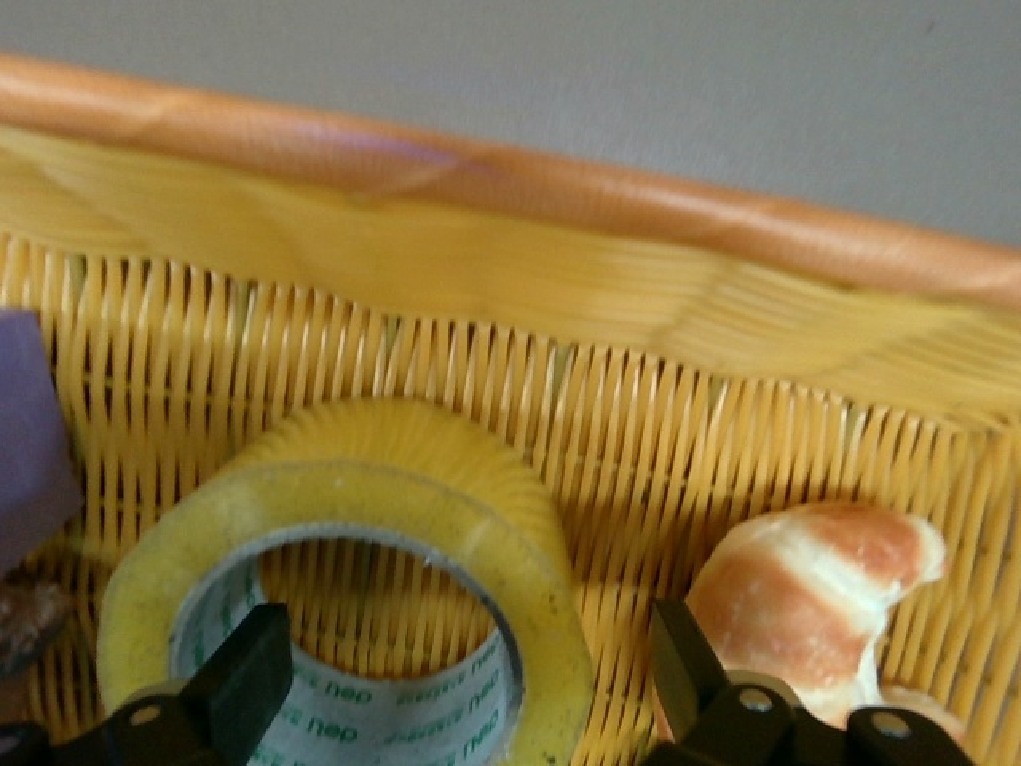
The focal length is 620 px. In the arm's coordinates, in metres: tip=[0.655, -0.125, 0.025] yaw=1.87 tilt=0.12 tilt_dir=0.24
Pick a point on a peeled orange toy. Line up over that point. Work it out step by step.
Peeled orange toy: pixel (814, 594)
Going straight down, the gripper lands at: (476, 578)
Gap right in the image ≈ 0.082 m
Gap up in the image ≈ 0.012 m, after correcting for the viewing angle (in raw pixels, the point is below the landing spot)
Image right, in the arm's axes = (cos(yaw), sin(yaw)) = (cos(1.87), sin(1.87)) = (-0.295, 0.956)
Image up, in the arm's axes = (-sin(yaw), cos(yaw)) = (-0.956, -0.295)
Move = gap right × image right + gap up × image up = 0.082 × (-0.295, 0.956) + 0.012 × (-0.956, -0.295) = (-0.036, 0.075) m
Goal = tip + move = (0.655, -0.125) + (-0.036, 0.075) = (0.619, -0.050) m
Length of the move = √((-0.036)² + 0.075²) = 0.083 m
Lined up before the move (within 0.02 m)? 0.083 ≥ 0.02, so no
